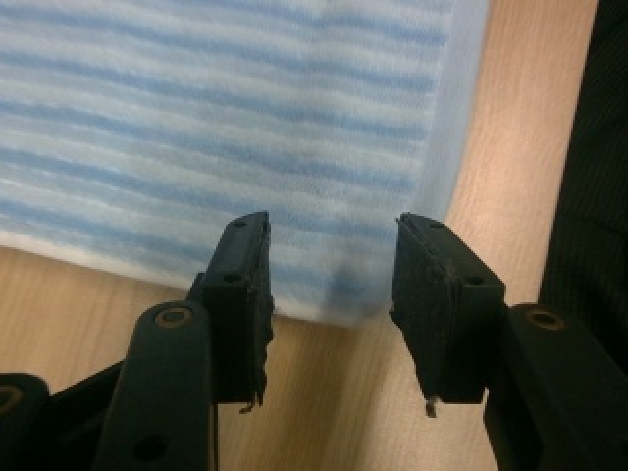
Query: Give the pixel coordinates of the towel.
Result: column 173, row 126
